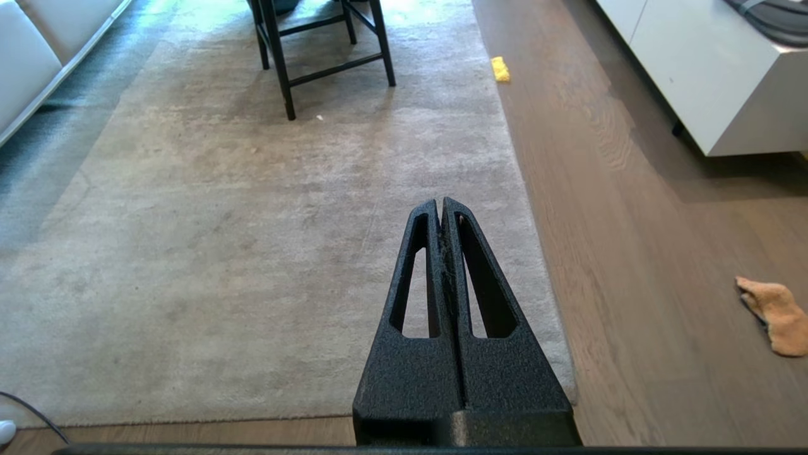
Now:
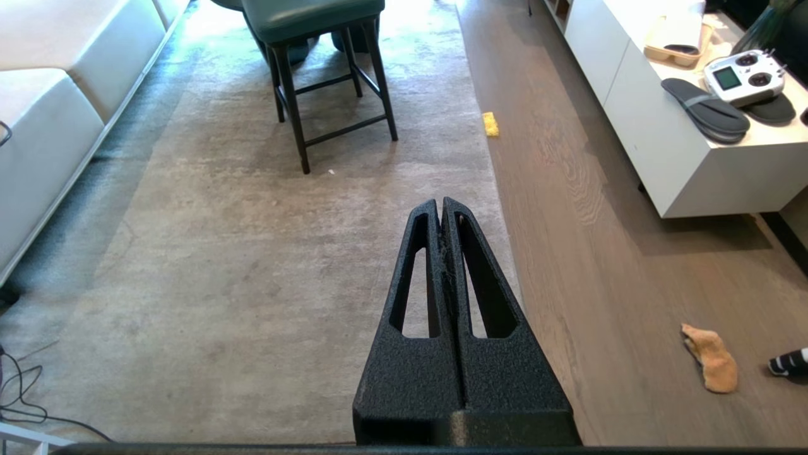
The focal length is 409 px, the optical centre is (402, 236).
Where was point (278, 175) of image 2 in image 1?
[259, 122]
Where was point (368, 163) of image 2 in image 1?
[361, 109]
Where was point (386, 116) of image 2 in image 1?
[383, 59]
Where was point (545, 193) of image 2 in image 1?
[564, 138]
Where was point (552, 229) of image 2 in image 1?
[574, 175]
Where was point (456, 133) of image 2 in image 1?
[461, 78]
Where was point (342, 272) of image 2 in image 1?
[329, 222]
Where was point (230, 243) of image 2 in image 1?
[200, 192]
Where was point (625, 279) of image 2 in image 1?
[663, 228]
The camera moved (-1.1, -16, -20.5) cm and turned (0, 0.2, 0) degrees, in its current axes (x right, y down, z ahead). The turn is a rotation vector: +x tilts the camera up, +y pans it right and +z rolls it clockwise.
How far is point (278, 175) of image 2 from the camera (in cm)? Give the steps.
Match in image 1: (259, 122)
Lens distortion: small
With the camera's turn undone = (259, 122) rotated by (0, -0.2, 0) degrees = (257, 122)
Shift in y = 122 - 175 = -53 px
Pixels from centre = 122 - 236 = -114 px
Depth = (focal length * move down - pixels from centre * move ahead) / shift = (409 * (-16) - (-114) * (-20.5)) / (-53) = (-6544 - 2337) / (-53) = -8881 / (-53) = 167.6 cm
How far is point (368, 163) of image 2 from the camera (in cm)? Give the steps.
Match in image 1: (361, 109)
Lens distortion: small
With the camera's turn undone = (361, 109) rotated by (0, -0.2, 0) degrees = (360, 109)
Shift in y = 109 - 163 = -54 px
Pixels from centre = 109 - 236 = -127 px
Depth = (focal length * move down - pixels from centre * move ahead) / shift = (409 * (-16) - (-127) * (-20.5)) / (-54) = (-6544 - 2603.5) / (-54) = -9147.5 / (-54) = 169.4 cm
